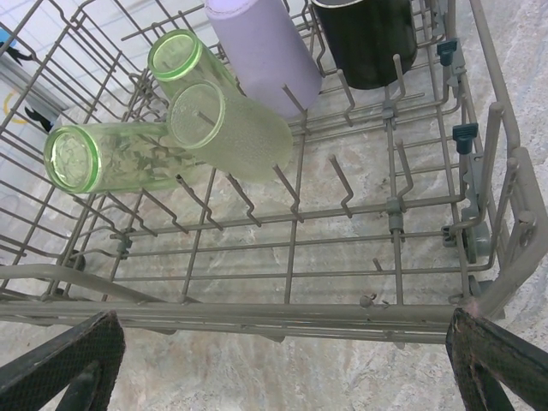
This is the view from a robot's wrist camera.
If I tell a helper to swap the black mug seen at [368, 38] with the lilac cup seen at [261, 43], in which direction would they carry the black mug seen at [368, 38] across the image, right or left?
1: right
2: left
2: left
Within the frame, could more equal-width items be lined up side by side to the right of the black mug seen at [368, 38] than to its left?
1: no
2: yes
1: no
